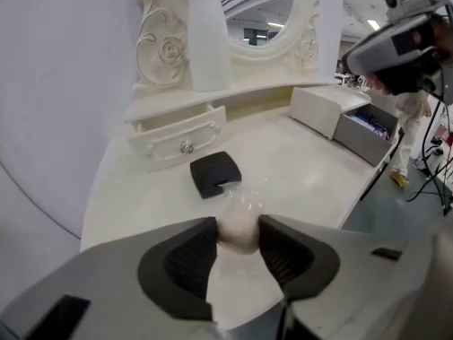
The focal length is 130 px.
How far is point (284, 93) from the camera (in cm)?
45.1
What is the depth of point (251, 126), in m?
0.331
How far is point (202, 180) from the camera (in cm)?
18.0
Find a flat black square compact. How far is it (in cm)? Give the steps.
Location: (214, 173)
Edges: (195, 183), (236, 165)
Size in pixels = √((236 - 195)² + (183 - 165)²) = 45 px
Real size ≈ 6.4 cm
Depth = focal length × real size / size in pixels = 130 × 6.4 / 45 = 18.5 cm
